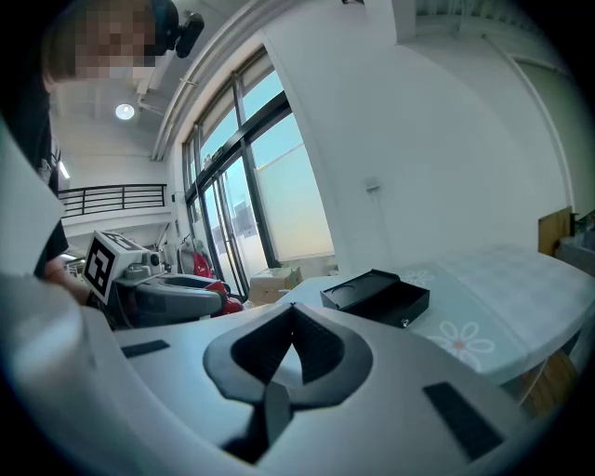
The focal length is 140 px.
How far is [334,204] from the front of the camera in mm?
966

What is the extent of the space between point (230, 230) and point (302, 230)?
4.308 feet

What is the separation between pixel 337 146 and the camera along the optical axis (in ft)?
2.922

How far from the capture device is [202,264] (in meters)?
2.259

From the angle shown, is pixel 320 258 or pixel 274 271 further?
pixel 320 258

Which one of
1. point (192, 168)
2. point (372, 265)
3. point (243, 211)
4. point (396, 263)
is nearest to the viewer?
point (396, 263)

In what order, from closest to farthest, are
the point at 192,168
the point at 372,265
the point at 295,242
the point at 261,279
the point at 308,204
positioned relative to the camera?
the point at 372,265 → the point at 261,279 → the point at 308,204 → the point at 295,242 → the point at 192,168

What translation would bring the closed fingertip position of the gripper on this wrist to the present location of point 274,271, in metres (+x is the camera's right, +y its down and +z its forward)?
(-0.233, 0.317, 1.344)

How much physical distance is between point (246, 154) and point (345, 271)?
1.855 meters

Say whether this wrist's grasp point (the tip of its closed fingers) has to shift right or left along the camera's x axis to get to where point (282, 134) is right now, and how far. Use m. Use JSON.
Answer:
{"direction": "left", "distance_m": 0.177}

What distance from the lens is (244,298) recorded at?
2224mm

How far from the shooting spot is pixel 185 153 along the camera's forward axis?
9.603ft

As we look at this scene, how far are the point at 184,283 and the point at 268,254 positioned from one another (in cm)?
164.3

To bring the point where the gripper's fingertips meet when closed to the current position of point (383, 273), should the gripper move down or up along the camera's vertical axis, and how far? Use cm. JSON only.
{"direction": "down", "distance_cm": 8.4}

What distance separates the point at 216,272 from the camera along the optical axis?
8.413 ft

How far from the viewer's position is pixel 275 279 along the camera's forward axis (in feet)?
3.994

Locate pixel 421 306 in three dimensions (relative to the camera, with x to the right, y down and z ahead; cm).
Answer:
(33.0, 18.7, 27.8)

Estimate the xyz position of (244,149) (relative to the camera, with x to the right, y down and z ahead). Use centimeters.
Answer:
(-73.7, -120.2, 169.4)

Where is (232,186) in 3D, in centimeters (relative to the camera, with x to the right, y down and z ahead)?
(-101.0, -77.9, 202.1)

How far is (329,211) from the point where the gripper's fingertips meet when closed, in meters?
0.942

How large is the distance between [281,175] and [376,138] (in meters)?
1.071

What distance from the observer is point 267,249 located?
179.0 cm

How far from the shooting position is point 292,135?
1.403 meters

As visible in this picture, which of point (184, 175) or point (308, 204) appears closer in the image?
point (308, 204)

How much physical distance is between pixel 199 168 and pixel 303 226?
2.765m

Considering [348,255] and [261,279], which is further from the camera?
[261,279]

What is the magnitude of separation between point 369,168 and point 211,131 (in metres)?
3.281
